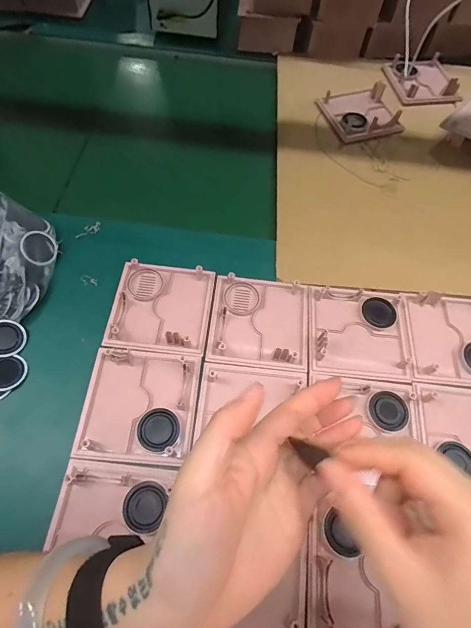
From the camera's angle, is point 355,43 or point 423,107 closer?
point 423,107

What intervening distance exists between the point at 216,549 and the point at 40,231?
15.72 inches

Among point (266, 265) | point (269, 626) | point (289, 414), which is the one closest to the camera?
point (289, 414)

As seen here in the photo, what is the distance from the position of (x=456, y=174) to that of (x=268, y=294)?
1.171 ft

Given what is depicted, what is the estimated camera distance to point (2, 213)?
16.53 inches

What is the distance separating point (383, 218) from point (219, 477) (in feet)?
1.40

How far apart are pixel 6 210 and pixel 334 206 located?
40.5 cm

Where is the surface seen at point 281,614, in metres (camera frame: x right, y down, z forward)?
(0.037, 0.238, 0.285)

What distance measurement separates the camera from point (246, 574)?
177 mm

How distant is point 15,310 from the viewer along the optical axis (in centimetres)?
38.9

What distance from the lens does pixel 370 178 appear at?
0.52 meters

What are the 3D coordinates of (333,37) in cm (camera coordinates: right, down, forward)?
(17.6, -49.6, 64.5)

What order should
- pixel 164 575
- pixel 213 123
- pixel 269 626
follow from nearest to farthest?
1. pixel 164 575
2. pixel 269 626
3. pixel 213 123

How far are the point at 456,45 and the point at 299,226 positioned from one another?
0.56 meters

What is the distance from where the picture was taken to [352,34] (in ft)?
2.11

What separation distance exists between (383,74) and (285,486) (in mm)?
714

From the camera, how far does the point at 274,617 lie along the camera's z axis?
0.28m

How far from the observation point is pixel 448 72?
63.7 cm

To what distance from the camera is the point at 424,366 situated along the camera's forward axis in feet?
1.27

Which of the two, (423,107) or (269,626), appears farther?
(423,107)

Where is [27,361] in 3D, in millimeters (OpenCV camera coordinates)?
(-218, 50, 378)

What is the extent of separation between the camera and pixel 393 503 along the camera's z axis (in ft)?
0.66

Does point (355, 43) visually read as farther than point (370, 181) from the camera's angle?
Yes
